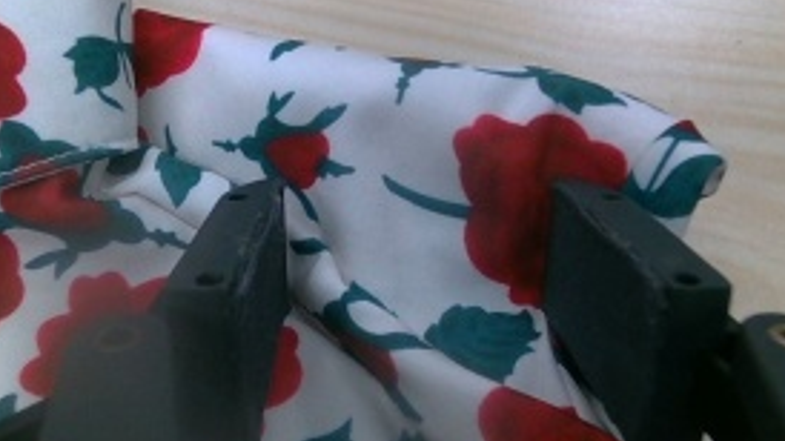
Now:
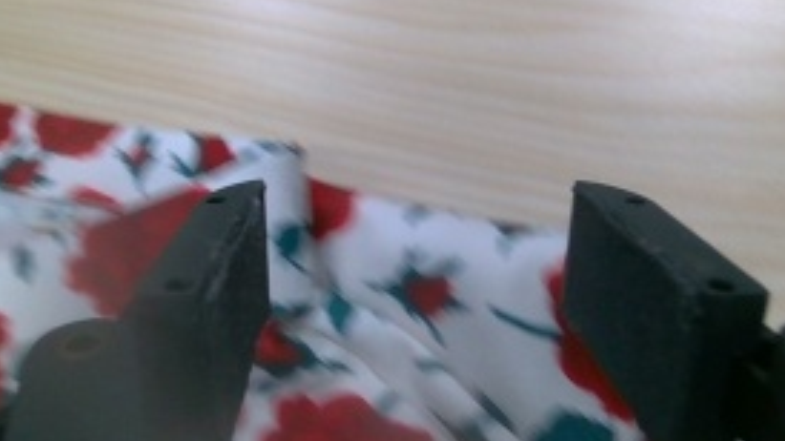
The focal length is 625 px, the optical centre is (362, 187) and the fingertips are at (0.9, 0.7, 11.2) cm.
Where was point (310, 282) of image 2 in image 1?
[132, 128]
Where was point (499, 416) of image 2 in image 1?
[385, 302]
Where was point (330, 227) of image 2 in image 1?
[165, 64]
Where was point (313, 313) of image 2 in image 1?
[139, 173]
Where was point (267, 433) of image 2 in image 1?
[52, 321]
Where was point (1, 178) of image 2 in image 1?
out of view
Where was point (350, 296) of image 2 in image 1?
[191, 156]
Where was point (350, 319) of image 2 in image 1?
[191, 185]
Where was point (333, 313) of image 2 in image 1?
[167, 176]
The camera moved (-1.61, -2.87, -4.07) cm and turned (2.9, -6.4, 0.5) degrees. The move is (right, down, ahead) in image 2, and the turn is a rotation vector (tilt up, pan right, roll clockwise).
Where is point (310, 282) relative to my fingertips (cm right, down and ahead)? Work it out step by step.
In image 1: (132, 128)
Lens distortion: small
Corrected for the turn = (132, 128) rotated by (-2.9, 6.4, -0.5) degrees = (209, 163)
Parallax in y = 163 - 282 = -119 px
Pixels from centre = 163 - 187 = -24 px
Depth = (focal length * move down - pixels from centre * move ahead) / parallax = (625 * (-2.87) - (-24) * (-4.07)) / (-119) = (-1793.75 - 97.68) / (-119) = -1891.43 / (-119) = 15.9 cm
Right of the camera = (x - centre x) * depth / focal length = (310 - 362) * 15.9 / 625 = -1.3 cm
Down from the camera = (y - centre y) * depth / focal length = (282 - 187) * 15.9 / 625 = 2.4 cm
From the fingertips = (right, down, depth) - fingertips = (-1.3, 2.4, 15.9) - (0.9, 0.7, 11.2) = (-2.2, 1.7, 4.7) cm
Between the fingers? no
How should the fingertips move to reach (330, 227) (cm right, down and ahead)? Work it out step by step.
In image 1: (165, 64)
Lens distortion: small
Corrected for the turn = (165, 64) rotated by (-2.9, 6.4, -0.5) degrees = (240, 101)
Parallax in y = 101 - 227 = -126 px
Pixels from centre = 101 - 187 = -86 px
Depth = (focal length * move down - pixels from centre * move ahead) / parallax = (625 * (-2.87) - (-86) * (-4.07)) / (-126) = (-1793.75 - 350.02) / (-126) = -2143.77 / (-126) = 17.0 cm
Right of the camera = (x - centre x) * depth / focal length = (330 - 362) * 17.0 / 625 = -0.9 cm
Down from the camera = (y - centre y) * depth / focal length = (227 - 187) * 17.0 / 625 = 1.1 cm
From the fingertips = (right, down, depth) - fingertips = (-0.9, 1.1, 17.0) - (0.9, 0.7, 11.2) = (-1.8, 0.4, 5.8) cm
Between the fingers? no
